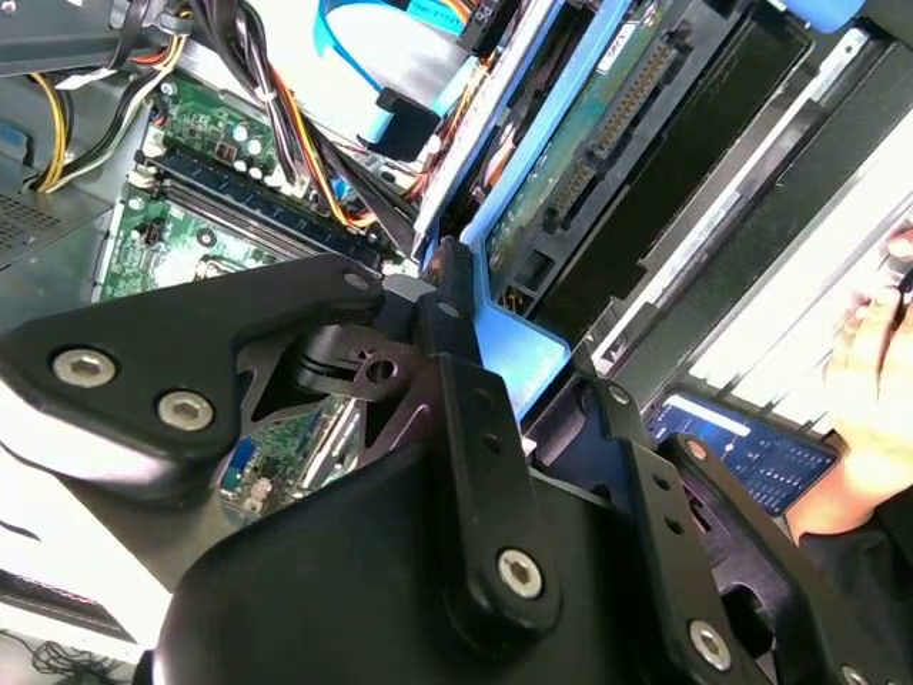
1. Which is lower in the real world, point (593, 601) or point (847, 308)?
Point (847, 308)
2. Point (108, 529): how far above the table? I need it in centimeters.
29.8 cm
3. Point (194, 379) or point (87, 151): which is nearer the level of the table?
Point (87, 151)
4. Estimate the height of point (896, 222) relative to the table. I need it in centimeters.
0.0 cm
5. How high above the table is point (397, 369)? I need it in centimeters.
24.9 cm
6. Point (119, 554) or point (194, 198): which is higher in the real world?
Point (119, 554)
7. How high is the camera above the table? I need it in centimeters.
34.3 cm
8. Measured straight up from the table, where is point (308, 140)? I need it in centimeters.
6.6 cm
